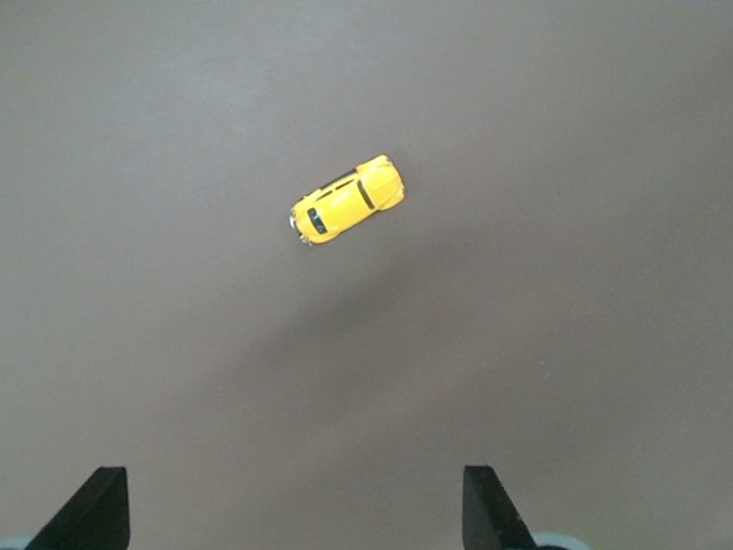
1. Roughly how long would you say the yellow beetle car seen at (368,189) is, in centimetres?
Looks like 11.1 cm.
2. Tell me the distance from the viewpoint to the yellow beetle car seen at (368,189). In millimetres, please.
Estimated at 522 mm.
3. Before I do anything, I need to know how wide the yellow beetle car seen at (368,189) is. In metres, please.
I'd estimate 0.046 m.
